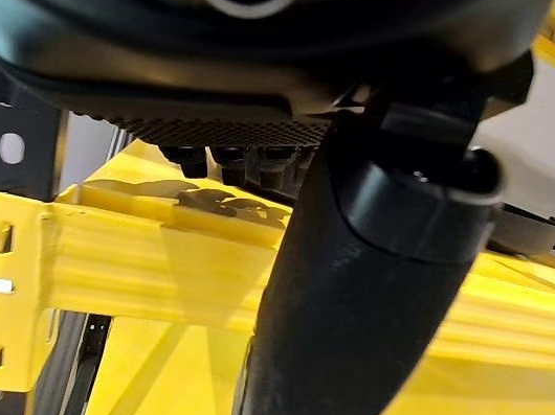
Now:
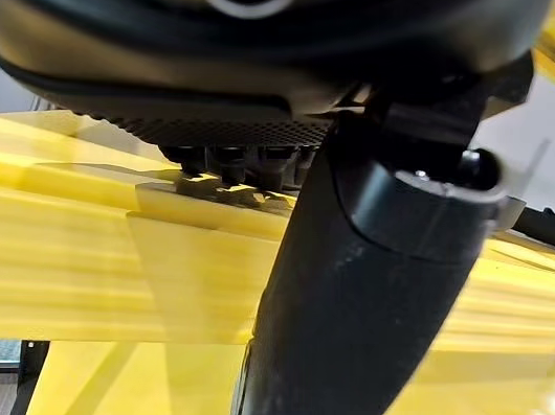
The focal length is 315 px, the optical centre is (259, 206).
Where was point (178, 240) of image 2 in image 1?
hidden
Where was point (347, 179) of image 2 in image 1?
on the gripper
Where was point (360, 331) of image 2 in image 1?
on the gripper
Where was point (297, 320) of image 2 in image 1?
on the gripper
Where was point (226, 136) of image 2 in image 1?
on the gripper
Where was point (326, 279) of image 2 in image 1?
on the gripper
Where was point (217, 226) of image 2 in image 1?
hidden
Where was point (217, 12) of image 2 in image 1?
on the gripper
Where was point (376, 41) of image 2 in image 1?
on the gripper
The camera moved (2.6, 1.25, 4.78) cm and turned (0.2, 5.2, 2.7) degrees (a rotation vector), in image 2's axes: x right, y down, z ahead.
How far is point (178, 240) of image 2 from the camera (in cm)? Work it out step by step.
In image 1: hidden, so can't triangulate
Estimated depth ≈ 10.5 cm
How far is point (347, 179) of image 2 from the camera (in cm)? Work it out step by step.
In image 1: it moves with the camera, so can't triangulate
Estimated depth ≈ 6.2 cm
